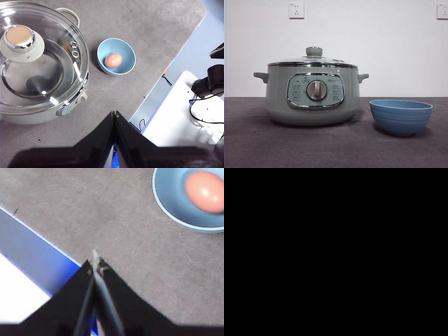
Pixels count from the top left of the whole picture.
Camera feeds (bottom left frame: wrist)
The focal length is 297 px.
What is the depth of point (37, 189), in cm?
45.7
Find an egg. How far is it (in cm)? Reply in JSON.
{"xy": [208, 192], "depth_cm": 34.1}
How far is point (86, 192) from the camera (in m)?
0.43
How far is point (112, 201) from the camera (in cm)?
41.2
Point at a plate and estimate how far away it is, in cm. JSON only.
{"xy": [170, 170], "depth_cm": 36.6}
